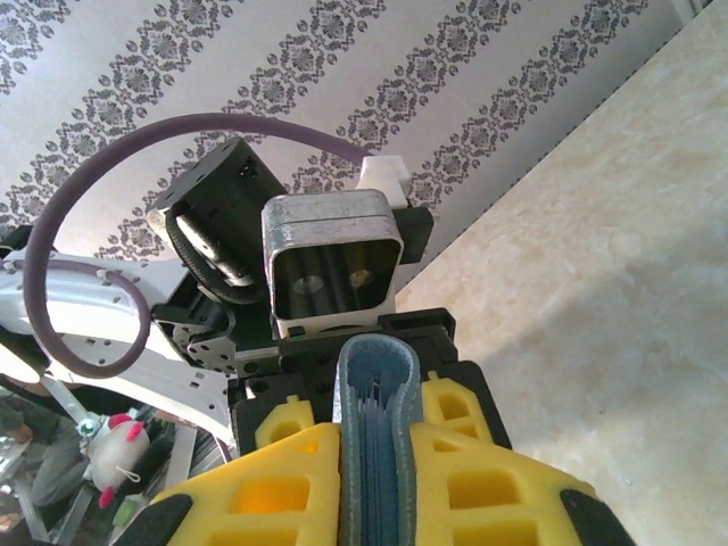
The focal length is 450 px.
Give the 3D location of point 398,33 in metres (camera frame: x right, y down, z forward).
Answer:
(0.049, -0.345, 0.627)

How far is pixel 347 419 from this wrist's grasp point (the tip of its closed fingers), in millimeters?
12

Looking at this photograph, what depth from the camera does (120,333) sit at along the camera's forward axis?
1.082ft

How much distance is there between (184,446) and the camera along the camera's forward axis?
2.773 feet

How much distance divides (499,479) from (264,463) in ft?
0.123

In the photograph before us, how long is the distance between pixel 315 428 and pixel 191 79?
642 millimetres

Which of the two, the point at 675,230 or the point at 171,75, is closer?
the point at 675,230

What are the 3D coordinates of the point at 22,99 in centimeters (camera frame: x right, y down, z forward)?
(-45.2, -23.6, 58.5)

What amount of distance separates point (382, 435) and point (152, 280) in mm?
281

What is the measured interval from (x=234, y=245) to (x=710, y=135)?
1.647 feet

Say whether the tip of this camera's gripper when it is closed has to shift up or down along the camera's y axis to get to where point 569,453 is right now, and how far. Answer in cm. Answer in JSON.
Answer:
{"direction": "down", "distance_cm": 10.4}

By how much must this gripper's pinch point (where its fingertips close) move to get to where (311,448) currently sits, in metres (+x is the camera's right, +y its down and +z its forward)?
(-0.010, -0.005, -0.014)

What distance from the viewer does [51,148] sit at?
0.613 metres

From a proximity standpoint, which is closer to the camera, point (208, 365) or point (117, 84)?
point (208, 365)

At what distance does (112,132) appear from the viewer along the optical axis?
61.7 cm

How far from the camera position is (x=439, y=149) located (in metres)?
0.701

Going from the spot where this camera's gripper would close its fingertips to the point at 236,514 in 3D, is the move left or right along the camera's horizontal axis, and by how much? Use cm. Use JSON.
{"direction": "left", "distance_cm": 1.8}

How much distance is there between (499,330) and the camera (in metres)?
0.497

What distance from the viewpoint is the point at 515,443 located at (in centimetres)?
39.2

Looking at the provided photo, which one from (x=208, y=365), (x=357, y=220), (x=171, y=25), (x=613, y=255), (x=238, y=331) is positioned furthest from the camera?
(x=171, y=25)

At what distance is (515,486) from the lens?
6.7cm

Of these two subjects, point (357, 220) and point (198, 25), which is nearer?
point (357, 220)

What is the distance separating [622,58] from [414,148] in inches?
13.85

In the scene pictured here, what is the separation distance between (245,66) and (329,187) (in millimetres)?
204

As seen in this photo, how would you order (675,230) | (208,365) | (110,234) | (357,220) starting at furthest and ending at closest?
(110,234) > (675,230) > (208,365) > (357,220)

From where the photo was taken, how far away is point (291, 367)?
171mm

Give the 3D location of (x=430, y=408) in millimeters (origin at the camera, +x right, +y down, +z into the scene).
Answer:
(23, 46, 156)
